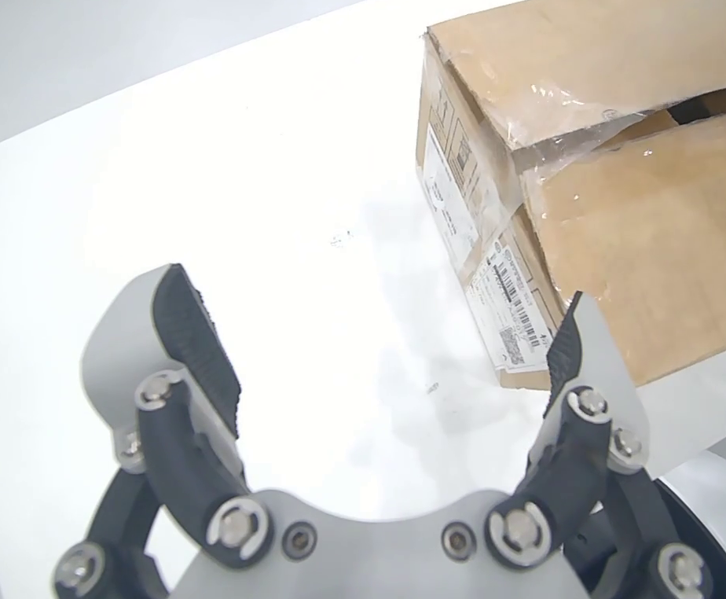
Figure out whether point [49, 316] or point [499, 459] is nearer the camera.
Point [499, 459]
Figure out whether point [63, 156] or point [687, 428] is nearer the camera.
Point [687, 428]
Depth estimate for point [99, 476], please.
Approx. 13.6 inches
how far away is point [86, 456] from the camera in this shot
Approx. 13.8 inches
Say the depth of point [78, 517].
Approx. 13.4 inches
